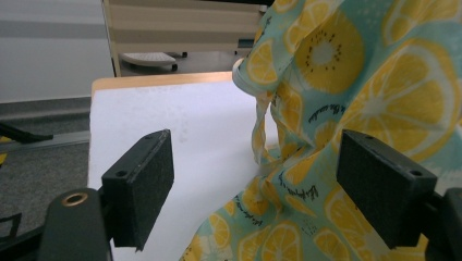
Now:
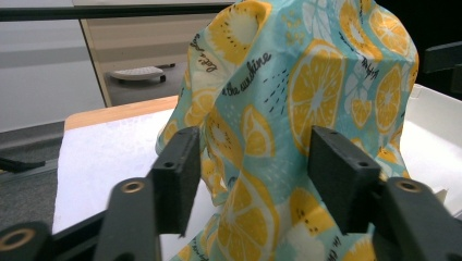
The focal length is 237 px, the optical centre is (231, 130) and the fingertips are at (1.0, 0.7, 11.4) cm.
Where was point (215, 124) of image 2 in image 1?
[326, 38]
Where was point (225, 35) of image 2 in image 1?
out of view
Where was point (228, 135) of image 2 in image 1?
[341, 48]
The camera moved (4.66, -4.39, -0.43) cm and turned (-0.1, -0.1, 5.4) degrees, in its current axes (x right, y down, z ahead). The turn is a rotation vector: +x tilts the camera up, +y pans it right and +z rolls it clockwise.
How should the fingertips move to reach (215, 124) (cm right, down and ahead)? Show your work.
Same point in image 1: (326, 38)
Lens distortion: small
Corrected for the turn = (326, 38) rotated by (0.1, 0.1, -5.4) degrees = (317, 29)
Shift in x = 317 - 215 = 102 px
Pixels from centre = 317 - 231 = 86 px
Depth = (focal length * move right - pixels from centre * move ahead) / shift = (237 * 4.66 - 86 * (-0.43)) / 102 = (1104.42 - (-36.98)) / 102 = 1141.4 / 102 = 11.2 cm
Right of the camera = (x - centre x) * depth / focal length = (215 - 231) * 11.2 / 237 = -0.8 cm
Down from the camera = (y - centre y) * depth / focal length = (124 - 130) * 11.2 / 237 = -0.3 cm
Offset = (right, down, depth) - fingertips = (-0.8, -0.3, 11.2) - (1.0, 0.7, 11.4) = (-1.8, -1.0, -0.2) cm
Would the fingertips close on that exact spot? maybe
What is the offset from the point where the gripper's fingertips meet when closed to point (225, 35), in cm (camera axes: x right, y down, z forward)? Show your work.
Same point in image 1: out of view, so can't triangulate
Depth by eye ~ 9.7 cm
Right of the camera = (x - centre x) * depth / focal length = (225 - 231) * 9.7 / 237 = -0.2 cm
Down from the camera = (y - centre y) * depth / focal length = (35 - 130) * 9.7 / 237 = -3.9 cm
Offset = (right, down, depth) - fingertips = (-0.2, -3.9, 9.7) - (1.0, 0.7, 11.4) = (-1.2, -4.6, -1.7) cm
Would the fingertips close on that exact spot? no
